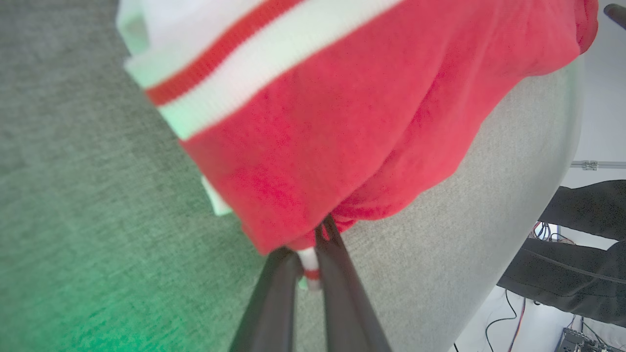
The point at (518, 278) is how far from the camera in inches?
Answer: 25.9 inches
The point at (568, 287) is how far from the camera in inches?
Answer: 22.8 inches
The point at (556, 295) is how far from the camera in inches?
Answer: 23.5 inches
